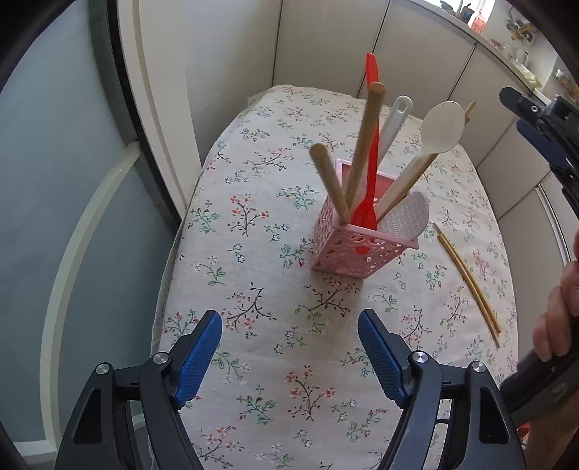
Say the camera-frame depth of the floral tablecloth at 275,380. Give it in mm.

The depth is 194 mm.

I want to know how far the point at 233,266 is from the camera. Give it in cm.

It's roughly 23.6 cm from the lens.

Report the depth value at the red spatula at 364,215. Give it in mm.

The depth is 184 mm.

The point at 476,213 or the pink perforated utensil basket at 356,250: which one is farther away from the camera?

The point at 476,213 is further away.

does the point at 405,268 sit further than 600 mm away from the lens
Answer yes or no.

No.

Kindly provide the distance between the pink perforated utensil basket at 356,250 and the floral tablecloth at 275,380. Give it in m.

~0.147 m

